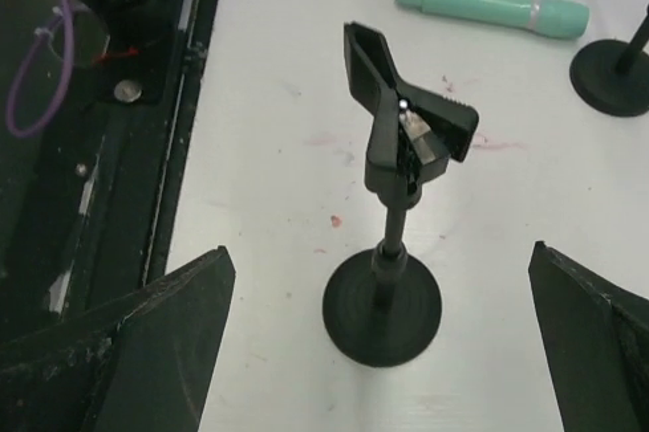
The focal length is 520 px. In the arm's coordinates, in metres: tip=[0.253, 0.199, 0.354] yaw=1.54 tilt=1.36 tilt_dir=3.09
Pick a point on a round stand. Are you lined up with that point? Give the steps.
Round stand: at (378, 335)
Where the gripper would land if it went straight down: (359, 399)
Error right in the picture ≈ 0.015 m
Error up in the picture ≈ 0.051 m
Picture right, in the arm's axes = (cos(yaw), sin(yaw)) = (cos(1.54), sin(1.54)) = (0.031, 1.000)
Picture up, in the arm's axes = (-sin(yaw), cos(yaw)) = (-1.000, 0.031)
Move = error right * picture right + error up * picture up = 0.015 * (0.031, 1.000) + 0.051 * (-1.000, 0.031) = (-0.051, 0.017) m
Goal = tip + move = (0.253, 0.199) + (-0.051, 0.017) = (0.202, 0.216) m
Distance to move = sqrt((-0.051)^2 + 0.017^2) = 0.054 m
Lined up (within 0.02 m)? 0.054 >= 0.02, so no
